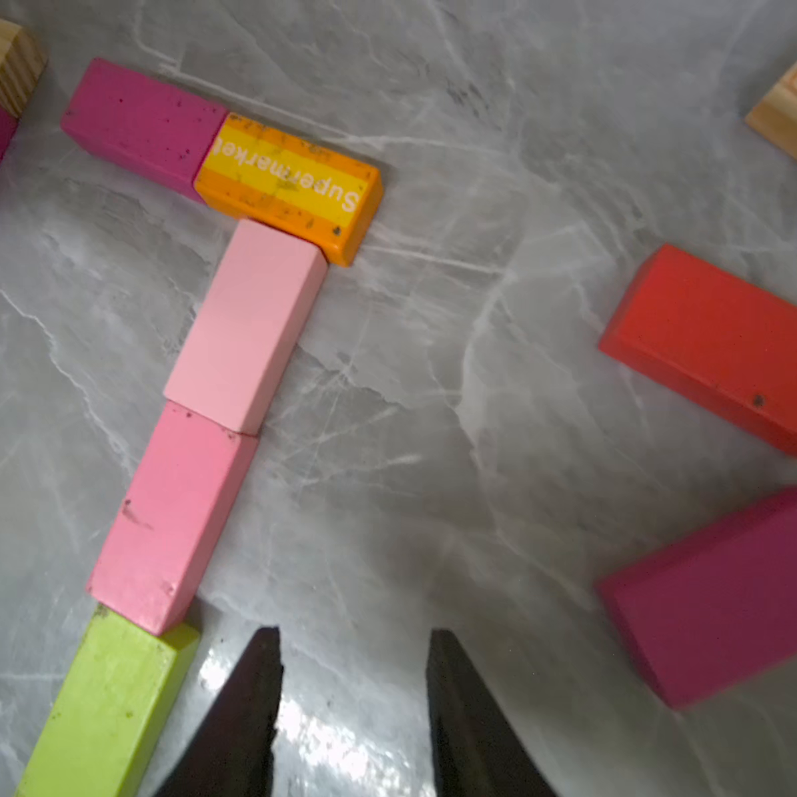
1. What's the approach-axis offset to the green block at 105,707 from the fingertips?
1.7 centimeters
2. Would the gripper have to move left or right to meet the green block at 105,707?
Left
